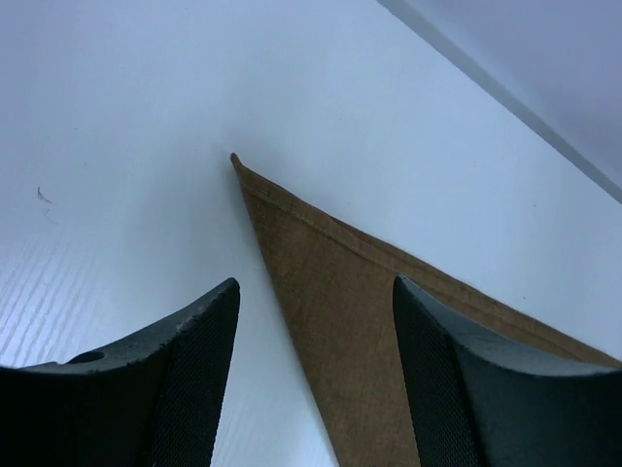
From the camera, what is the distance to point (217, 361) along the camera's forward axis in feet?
0.380

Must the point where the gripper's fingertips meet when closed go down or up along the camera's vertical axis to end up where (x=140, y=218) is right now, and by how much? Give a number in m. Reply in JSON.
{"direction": "up", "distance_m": 0.027}

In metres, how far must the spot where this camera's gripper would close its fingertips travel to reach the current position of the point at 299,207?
0.097

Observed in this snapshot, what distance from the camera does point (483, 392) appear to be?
0.216 ft

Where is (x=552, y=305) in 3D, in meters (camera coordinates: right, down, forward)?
(0.223, 0.066, 0.356)

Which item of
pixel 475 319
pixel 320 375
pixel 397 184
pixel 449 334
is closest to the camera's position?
pixel 449 334

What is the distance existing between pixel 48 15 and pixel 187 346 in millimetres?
195

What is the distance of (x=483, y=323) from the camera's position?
31.1 cm

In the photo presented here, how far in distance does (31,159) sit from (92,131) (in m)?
0.030

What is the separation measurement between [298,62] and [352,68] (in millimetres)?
42

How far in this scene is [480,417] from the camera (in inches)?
2.64

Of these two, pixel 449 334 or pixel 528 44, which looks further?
pixel 528 44

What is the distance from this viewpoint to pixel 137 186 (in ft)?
0.657

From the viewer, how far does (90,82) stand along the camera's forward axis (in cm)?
19.4

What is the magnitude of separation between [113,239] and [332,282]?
13.0cm

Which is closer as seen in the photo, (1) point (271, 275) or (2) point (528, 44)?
(1) point (271, 275)

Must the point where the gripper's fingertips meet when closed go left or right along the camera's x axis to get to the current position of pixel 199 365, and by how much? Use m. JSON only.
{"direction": "left", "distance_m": 0.029}

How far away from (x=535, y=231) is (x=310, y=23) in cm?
26.8

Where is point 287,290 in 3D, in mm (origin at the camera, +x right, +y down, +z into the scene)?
(-18, 34, 233)

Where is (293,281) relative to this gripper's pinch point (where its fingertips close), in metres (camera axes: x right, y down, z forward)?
(-0.013, 0.010, 0.085)

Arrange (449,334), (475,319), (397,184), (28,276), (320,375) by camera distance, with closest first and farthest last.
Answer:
(449,334) < (28,276) < (320,375) < (397,184) < (475,319)

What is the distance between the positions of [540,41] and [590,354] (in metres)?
0.300

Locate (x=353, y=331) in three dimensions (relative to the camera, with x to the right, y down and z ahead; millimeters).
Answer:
(24, 64, 253)

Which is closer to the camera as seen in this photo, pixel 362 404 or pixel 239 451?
pixel 239 451

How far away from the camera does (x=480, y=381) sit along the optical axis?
67 millimetres

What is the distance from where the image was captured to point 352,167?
26.3 centimetres

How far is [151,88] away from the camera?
20.7 cm
